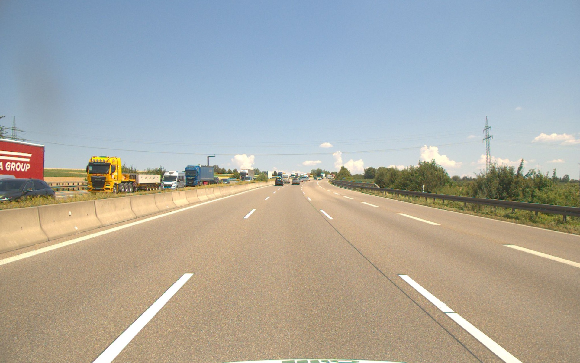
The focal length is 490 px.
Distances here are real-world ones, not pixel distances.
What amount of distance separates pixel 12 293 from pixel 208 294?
265 cm

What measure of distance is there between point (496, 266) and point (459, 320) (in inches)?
163

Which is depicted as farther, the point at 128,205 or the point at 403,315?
the point at 128,205

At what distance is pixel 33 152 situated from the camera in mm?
34445

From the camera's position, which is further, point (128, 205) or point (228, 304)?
point (128, 205)

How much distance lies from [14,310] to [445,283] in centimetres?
592

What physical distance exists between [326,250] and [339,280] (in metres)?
3.27

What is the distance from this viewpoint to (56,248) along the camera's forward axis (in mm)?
10758

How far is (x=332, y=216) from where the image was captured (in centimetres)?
2121

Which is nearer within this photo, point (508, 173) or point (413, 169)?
point (508, 173)

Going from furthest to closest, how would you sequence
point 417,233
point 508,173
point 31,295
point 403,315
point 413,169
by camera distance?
point 413,169 > point 508,173 > point 417,233 > point 31,295 > point 403,315

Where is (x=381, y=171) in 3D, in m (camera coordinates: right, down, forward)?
(13.20, -0.94, 73.84)

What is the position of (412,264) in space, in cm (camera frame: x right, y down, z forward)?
(224, 155, 928)

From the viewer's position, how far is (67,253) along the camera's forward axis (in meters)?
10.2

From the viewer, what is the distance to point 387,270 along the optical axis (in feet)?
27.9

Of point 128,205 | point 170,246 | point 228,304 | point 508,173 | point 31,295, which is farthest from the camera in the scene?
point 508,173

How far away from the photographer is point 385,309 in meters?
5.96

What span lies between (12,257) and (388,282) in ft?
23.7

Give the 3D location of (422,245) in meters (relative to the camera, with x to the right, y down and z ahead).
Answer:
(3.17, 1.58, 12.11)

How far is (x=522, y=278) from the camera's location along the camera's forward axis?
26.3ft

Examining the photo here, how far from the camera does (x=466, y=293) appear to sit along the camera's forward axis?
6931 mm

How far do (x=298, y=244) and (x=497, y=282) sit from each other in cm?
526

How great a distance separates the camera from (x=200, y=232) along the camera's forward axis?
47.1 feet
